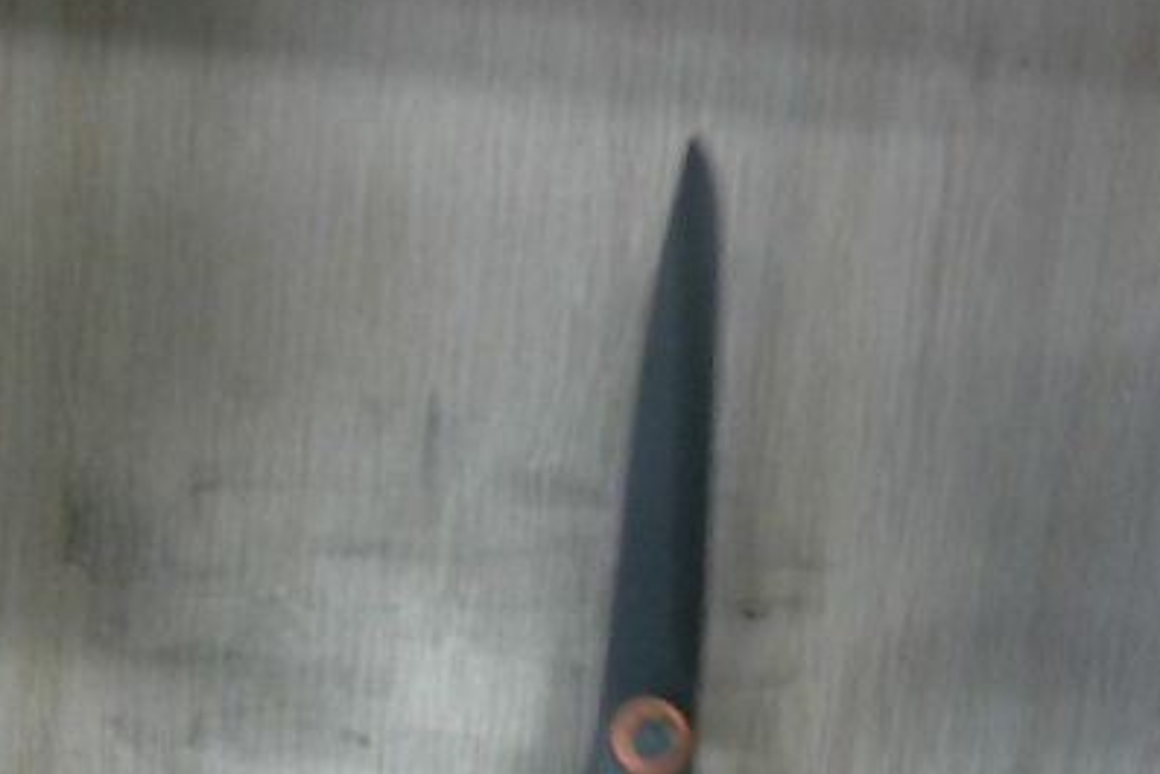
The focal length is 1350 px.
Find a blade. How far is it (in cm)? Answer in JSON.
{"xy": [658, 603], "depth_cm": 19.4}
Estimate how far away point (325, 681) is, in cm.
20.0
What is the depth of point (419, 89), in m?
0.192
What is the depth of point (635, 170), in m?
0.195
